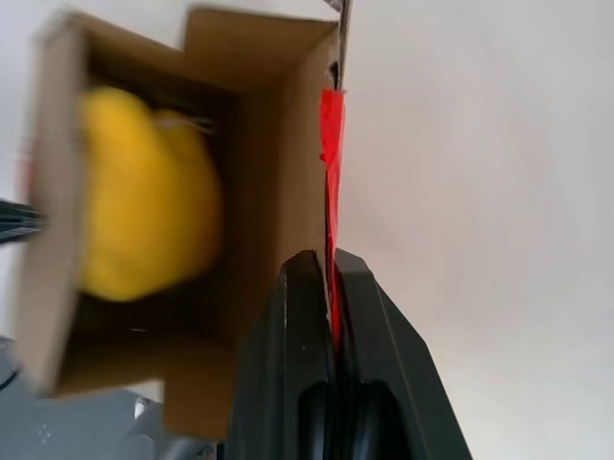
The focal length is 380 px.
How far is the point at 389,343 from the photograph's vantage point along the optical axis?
0.204 ft

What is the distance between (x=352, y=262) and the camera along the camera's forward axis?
77 millimetres

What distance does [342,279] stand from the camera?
72 millimetres

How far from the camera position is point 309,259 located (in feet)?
0.259

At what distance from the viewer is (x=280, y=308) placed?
0.215 feet

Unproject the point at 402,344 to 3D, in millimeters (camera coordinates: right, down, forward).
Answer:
(17, 19, 63)

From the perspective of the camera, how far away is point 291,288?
69mm

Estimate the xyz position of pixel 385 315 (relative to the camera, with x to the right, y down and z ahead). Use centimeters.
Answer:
(1.5, 1.5, 6.6)

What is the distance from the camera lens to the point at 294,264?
0.075 meters

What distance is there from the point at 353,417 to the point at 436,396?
0.013m

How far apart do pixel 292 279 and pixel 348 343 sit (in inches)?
0.63

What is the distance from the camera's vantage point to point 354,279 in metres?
0.072

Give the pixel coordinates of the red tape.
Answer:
(331,181)
